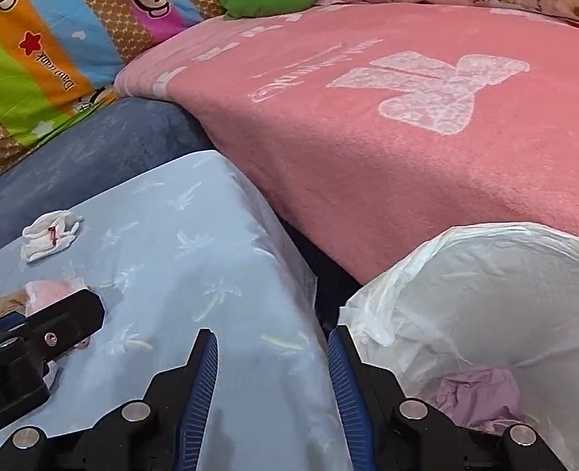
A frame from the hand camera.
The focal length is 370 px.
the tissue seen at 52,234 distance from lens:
441mm
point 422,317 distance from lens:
304mm
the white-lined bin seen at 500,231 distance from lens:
273mm
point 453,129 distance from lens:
346mm
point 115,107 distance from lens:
928mm
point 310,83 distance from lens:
502mm
